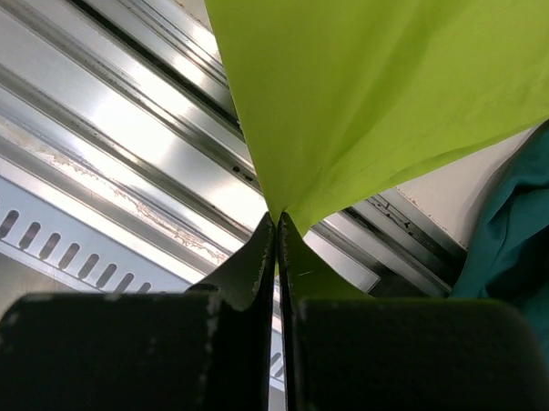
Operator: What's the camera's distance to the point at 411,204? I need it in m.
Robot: 0.228m
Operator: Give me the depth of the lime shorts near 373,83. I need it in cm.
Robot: 20.2cm
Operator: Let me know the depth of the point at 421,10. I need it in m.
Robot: 0.198m
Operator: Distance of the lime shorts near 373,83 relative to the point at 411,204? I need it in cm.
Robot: 8.3cm
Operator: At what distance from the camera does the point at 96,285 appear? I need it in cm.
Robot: 20.8cm
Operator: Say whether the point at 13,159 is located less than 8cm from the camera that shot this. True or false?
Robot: false
